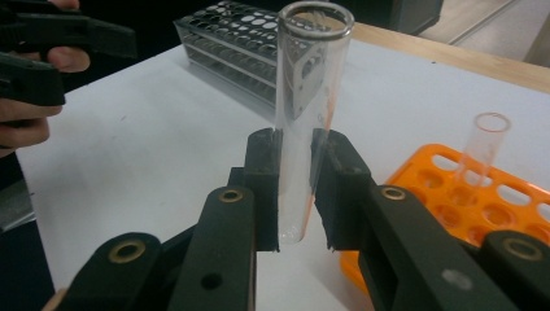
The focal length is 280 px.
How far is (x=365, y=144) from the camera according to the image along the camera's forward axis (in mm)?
300

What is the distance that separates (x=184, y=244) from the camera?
69mm

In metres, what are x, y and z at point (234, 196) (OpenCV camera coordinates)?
(-0.011, 0.011, 0.074)

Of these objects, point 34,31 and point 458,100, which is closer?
point 34,31

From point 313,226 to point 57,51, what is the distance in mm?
249

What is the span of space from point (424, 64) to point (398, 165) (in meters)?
0.203

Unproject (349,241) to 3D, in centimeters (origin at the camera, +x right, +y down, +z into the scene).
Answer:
(2.2, 2.5, 8.3)

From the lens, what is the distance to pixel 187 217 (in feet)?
0.864

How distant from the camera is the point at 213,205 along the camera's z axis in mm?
69

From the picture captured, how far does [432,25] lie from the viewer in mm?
1875

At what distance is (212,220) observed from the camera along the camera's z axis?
63 millimetres

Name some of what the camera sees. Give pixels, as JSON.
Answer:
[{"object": "clear glass test tube", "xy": [310, 123]}]

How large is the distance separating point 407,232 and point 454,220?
14.7cm

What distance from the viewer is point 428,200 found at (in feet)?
0.619

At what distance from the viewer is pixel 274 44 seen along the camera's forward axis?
1.071 ft

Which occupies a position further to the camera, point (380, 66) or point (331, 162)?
point (380, 66)

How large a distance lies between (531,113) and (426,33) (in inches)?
77.32

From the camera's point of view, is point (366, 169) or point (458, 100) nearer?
point (366, 169)
